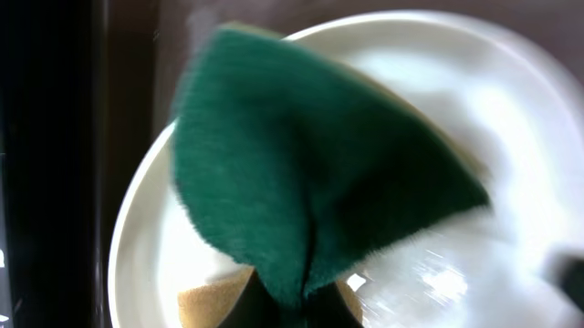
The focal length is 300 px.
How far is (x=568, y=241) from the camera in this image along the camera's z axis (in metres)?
0.137

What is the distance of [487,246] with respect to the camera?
13.5cm

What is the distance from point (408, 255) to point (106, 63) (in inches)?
5.37

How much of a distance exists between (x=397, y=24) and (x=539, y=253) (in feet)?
0.406

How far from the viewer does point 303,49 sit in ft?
0.324

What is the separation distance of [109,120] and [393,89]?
0.324 feet

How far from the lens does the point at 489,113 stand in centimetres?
11.8

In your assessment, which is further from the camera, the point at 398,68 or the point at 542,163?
the point at 542,163

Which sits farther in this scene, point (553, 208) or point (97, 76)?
point (553, 208)

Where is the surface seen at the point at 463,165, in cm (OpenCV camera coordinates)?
(7.0, 0.0, 12.2)

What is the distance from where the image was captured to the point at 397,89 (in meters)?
0.109

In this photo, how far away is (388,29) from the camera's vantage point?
0.324ft

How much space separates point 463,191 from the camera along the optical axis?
0.408 ft

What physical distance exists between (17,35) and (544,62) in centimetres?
18.2

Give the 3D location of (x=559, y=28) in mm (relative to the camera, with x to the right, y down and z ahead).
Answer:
(103, -53, 113)

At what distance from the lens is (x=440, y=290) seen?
0.139 metres
